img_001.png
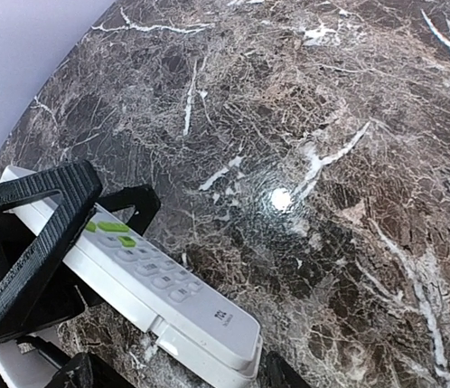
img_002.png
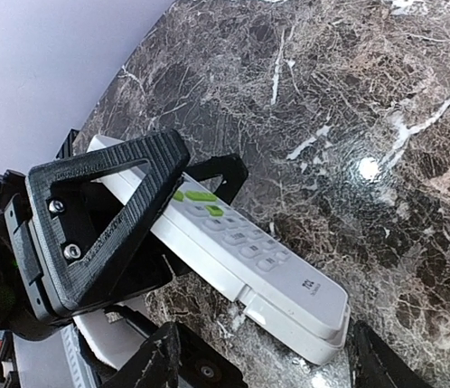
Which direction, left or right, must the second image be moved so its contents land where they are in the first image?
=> Left.
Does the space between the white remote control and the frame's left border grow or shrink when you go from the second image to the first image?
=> Shrink.
